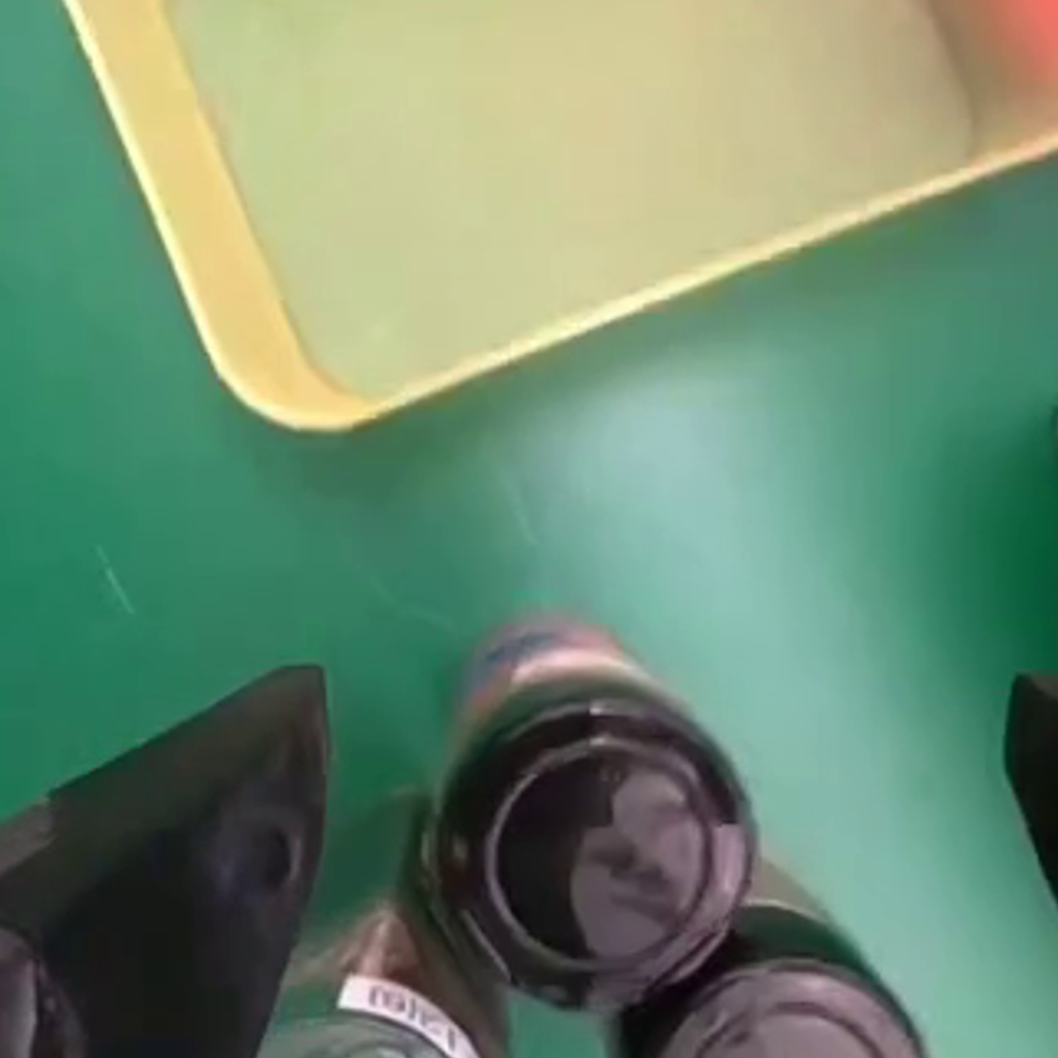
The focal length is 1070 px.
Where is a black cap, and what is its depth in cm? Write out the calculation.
Location: (598, 822)
Edges: (457, 925), (736, 777)
Apparent size = √((736 - 457)² + (925 - 777)²) = 316 px
Actual size ≈ 4.3 cm
Distance = focal length · actual size / apparent size = 1070 · 4.3 / 316 = 14.6 cm
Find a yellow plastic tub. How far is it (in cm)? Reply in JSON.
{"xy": [479, 130], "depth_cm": 24.2}
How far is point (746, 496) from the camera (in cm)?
25.4
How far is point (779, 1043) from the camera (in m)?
0.15
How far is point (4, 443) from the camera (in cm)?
23.6
